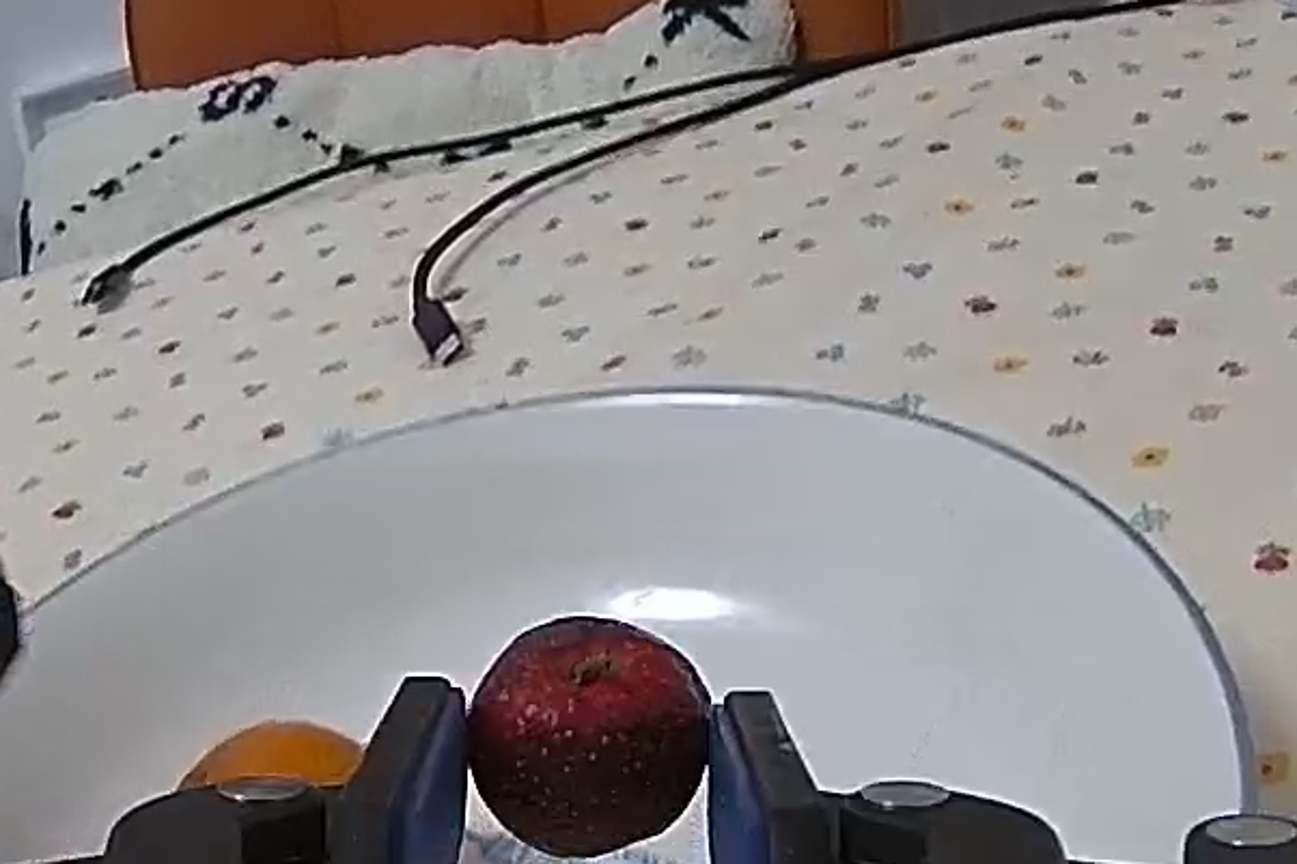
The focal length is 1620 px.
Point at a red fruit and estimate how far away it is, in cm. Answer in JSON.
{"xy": [580, 716], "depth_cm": 13.1}
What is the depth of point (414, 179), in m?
0.554
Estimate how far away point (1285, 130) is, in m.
0.424
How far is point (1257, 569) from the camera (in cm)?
26.8
